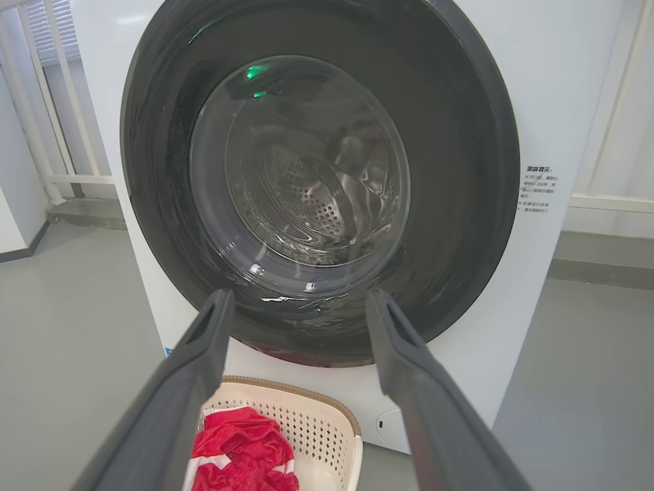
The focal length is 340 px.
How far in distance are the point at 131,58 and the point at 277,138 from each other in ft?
0.674

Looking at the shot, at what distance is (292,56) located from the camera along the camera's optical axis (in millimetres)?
338

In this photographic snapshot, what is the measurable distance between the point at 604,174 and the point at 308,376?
3.510 ft

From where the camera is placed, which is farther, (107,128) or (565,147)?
(107,128)

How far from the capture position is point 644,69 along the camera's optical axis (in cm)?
92.2

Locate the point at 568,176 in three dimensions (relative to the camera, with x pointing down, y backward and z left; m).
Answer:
(-0.065, -0.338, -0.227)

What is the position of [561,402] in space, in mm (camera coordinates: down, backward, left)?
(305, -691, -453)

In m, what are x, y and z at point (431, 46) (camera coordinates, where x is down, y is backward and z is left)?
(-0.162, -0.279, -0.084)

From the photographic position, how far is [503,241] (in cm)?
32.8

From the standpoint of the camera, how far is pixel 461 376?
460 millimetres

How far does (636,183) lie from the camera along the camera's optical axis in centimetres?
104.2

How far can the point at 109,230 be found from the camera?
4.889 ft

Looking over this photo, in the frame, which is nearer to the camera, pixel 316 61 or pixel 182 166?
pixel 316 61

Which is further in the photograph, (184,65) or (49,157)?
(49,157)

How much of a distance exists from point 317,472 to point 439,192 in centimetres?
47.1

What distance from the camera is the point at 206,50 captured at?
1.130 ft

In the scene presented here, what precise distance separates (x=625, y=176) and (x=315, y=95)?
1101 millimetres

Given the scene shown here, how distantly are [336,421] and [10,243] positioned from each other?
1.534 meters

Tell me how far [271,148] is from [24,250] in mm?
1471

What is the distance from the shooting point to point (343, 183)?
42.9 centimetres

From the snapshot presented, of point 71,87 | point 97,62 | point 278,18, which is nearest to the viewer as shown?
point 278,18

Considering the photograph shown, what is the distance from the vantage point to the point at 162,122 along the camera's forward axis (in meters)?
0.394

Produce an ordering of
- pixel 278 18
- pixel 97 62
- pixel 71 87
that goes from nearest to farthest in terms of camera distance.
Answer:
pixel 278 18 → pixel 97 62 → pixel 71 87
